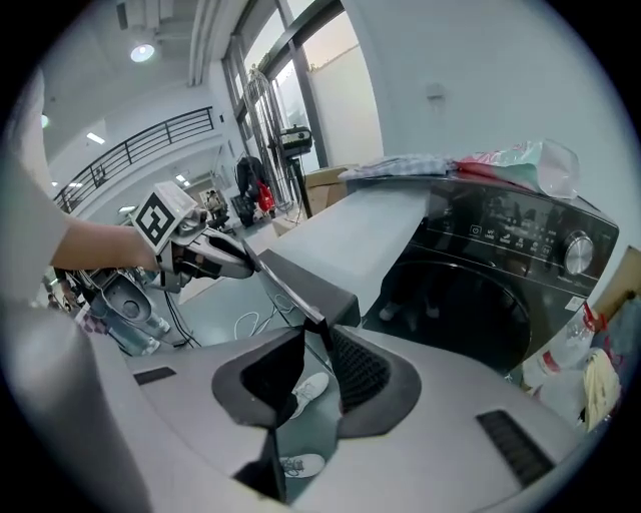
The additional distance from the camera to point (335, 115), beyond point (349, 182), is 35.3 inches.
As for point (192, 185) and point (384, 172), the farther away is point (192, 185).
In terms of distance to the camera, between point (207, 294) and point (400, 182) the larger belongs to point (207, 294).
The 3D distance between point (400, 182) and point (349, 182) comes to 5.2 inches.
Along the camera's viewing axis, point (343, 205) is 12.1 inches out.
